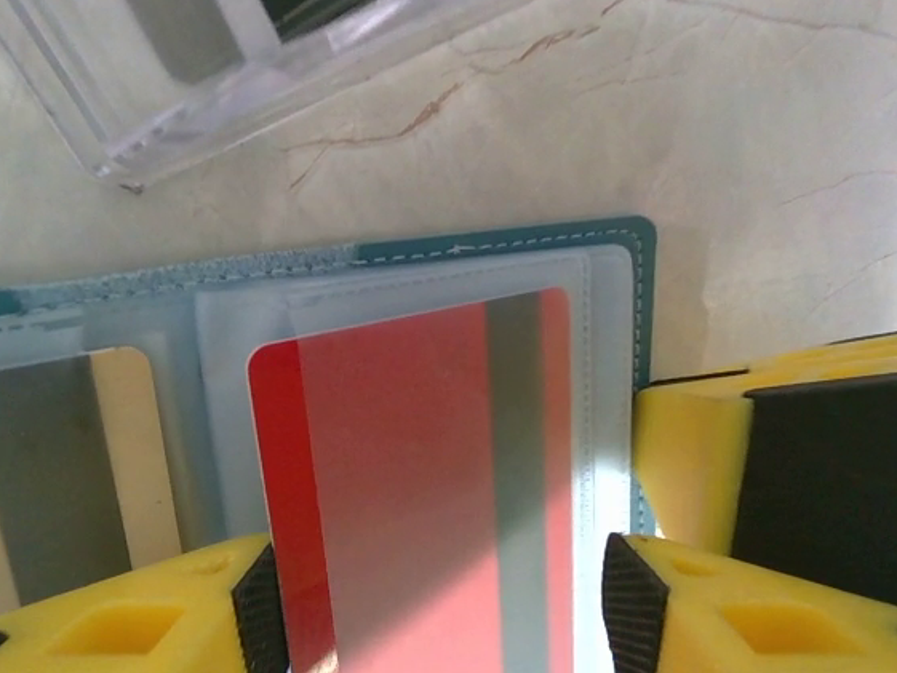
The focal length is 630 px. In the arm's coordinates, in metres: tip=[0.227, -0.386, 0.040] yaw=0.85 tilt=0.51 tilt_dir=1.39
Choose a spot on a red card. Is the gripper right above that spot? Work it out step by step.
Red card: at (410, 489)
Where the gripper would land: (430, 543)
Offset right in the image ≈ -0.004 m
Offset up in the image ≈ 0.010 m
Image right, in the arm's axes = (cos(yaw), sin(yaw)) = (cos(0.85), sin(0.85)) = (0.660, 0.751)
Image up, in the arm's axes = (-sin(yaw), cos(yaw)) = (-0.751, 0.660)
Move = offset right · image right + offset up · image up = -0.004 · (0.660, 0.751) + 0.010 · (-0.751, 0.660) = (-0.010, 0.004) m
New position = tip + move = (0.227, -0.386) + (-0.010, 0.004) = (0.217, -0.382) m
Length of the move = √((-0.010)² + 0.004²) = 0.011 m
Lined up (within 0.02 m)? 0.011 < 0.02, so yes
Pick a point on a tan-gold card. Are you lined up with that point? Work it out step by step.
Tan-gold card: at (112, 426)
Where the gripper would land: (430, 543)
Offset right in the image ≈ -0.043 m
Offset up in the image ≈ 0.023 m
Image right, in the arm's axes = (cos(yaw), sin(yaw)) = (cos(0.85), sin(0.85)) = (0.660, 0.751)
Image up, in the arm's axes = (-sin(yaw), cos(yaw)) = (-0.751, 0.660)
Move = offset right · image right + offset up · image up = -0.043 · (0.660, 0.751) + 0.023 · (-0.751, 0.660) = (-0.046, -0.017) m
New position = tip + move = (0.227, -0.386) + (-0.046, -0.017) = (0.181, -0.403) m
Length of the move = √((-0.046)² + (-0.017)²) = 0.049 m
Lined up (within 0.02 m)? 0.049 ≥ 0.02, so no
